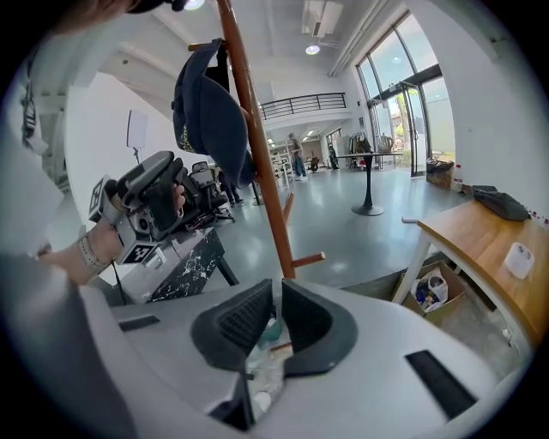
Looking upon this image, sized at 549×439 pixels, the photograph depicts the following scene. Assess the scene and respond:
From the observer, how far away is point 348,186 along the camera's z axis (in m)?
2.877

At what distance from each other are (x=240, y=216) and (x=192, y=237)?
2007 millimetres

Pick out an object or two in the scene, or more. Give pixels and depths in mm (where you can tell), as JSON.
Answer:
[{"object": "rack post", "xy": [268, 183], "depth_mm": 239}, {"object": "cap", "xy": [211, 103]}]

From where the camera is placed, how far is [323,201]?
235.4 cm

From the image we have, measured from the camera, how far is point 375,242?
1.050 m

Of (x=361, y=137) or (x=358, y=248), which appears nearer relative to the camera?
(x=358, y=248)

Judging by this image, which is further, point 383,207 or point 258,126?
point 383,207

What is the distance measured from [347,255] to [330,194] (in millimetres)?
1883

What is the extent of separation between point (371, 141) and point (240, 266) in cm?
607.6

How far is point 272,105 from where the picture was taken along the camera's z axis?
5083 millimetres

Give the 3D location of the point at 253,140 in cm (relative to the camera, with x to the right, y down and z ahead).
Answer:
(-3.9, -13.1, 20.9)

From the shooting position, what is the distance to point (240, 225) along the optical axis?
2.140 m

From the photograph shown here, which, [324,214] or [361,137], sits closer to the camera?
[324,214]

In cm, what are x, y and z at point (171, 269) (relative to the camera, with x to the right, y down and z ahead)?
(-34.4, 18.5, 34.5)

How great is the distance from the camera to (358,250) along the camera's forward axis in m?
1.031

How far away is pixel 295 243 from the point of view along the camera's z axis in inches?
54.02

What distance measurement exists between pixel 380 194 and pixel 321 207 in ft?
4.009

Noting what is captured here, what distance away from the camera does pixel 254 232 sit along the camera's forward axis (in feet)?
5.853
